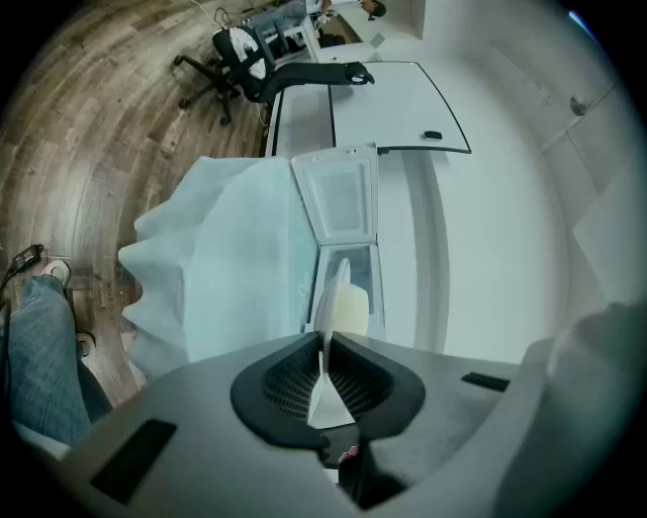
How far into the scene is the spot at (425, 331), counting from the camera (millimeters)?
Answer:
923
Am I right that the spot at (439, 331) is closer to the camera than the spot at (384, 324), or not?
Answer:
Nope.
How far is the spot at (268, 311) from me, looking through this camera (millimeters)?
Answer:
308
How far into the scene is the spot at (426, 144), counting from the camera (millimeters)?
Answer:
689
